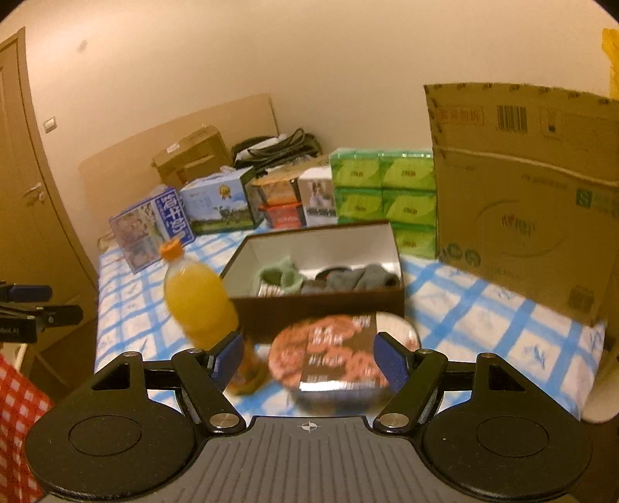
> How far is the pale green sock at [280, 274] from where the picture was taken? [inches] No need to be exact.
25
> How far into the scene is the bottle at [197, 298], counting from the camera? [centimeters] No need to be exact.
35
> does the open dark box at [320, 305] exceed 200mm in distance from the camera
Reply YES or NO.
YES.
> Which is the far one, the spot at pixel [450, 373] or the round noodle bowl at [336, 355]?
round noodle bowl at [336, 355]
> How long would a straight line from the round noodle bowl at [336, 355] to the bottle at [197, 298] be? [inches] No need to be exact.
8
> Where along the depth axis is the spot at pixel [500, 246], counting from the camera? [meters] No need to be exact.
0.47
